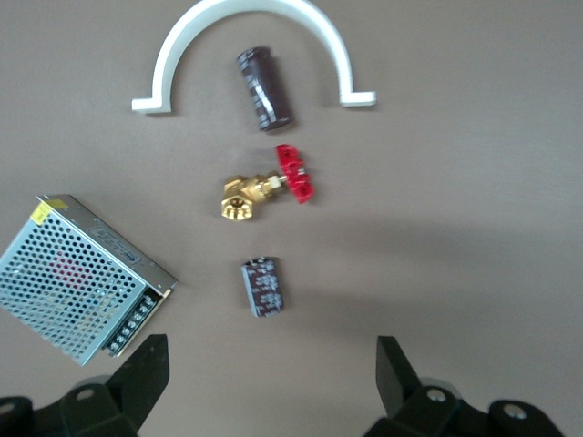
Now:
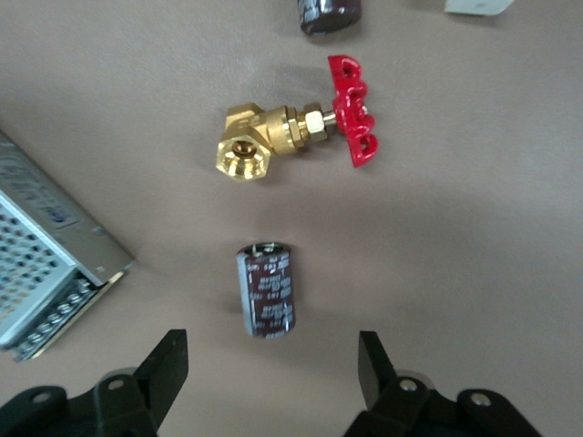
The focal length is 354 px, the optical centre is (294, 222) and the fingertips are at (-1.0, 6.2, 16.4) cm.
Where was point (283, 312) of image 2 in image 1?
[274, 298]
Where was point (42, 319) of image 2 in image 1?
[124, 325]
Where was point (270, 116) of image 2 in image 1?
[249, 181]
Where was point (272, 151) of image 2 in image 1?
[253, 201]
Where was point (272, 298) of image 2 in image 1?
[266, 289]
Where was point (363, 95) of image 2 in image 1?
[297, 165]
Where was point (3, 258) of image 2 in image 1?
[103, 286]
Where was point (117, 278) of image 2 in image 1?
[167, 294]
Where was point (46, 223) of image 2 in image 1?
[126, 261]
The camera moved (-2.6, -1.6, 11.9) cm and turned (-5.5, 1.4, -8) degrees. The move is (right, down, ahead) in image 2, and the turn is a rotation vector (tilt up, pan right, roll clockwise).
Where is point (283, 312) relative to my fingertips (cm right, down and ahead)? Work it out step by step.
Same point in image 1: (274, 298)
Lens distortion: small
Without the rotation = (274, 298) rotated by (5.5, -1.4, 8) degrees = (258, 259)
Shift in y = 259 - 312 = -53 px
Pixels from centre = 259 - 222 = 37 px
Depth = (focal length × move down - pixels from centre × move ahead) / shift = (354 × (-1.6) - 37 × 11.9) / (-53) = (-566.4 - 440.3) / (-53) = -1006.7 / (-53) = 19.0 cm
Right of the camera = (x - centre x) × depth / focal length = (283 - 294) × 19.0 / 354 = -0.6 cm
Down from the camera = (y - centre y) × depth / focal length = (312 - 222) × 19.0 / 354 = 4.8 cm
From the fingertips = (right, down, depth) - fingertips = (-0.6, 4.8, 19.0) - (-1.0, 6.2, 16.4) = (0.4, -1.4, 2.6) cm
Is that point where the fingertips would close? no
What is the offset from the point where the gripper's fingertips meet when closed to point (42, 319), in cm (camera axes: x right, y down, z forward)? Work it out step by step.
Same point in image 1: (124, 325)
Lens distortion: small
Without the rotation = (124, 325) rotated by (5.5, -1.4, 8) degrees = (106, 265)
Shift in x = 106 - 42 = 64 px
Pixels from centre = 106 - 294 = -188 px
Depth = (focal length × move right - pixels from centre × move ahead) / shift = (354 × (-2.6) - (-188) × 11.9) / 64 = (-920.4 - (-2237.2)) / 64 = 1316.8 / 64 = 20.6 cm
Right of the camera = (x - centre x) × depth / focal length = (42 - 294) × 20.6 / 354 = -14.7 cm
Down from the camera = (y - centre y) × depth / focal length = (319 - 222) × 20.6 / 354 = 5.6 cm
From the fingertips = (right, down, depth) - fingertips = (-14.7, 5.6, 20.6) - (-1.0, 6.2, 16.4) = (-13.7, -0.6, 4.2) cm
Is that point where the fingertips would close? no
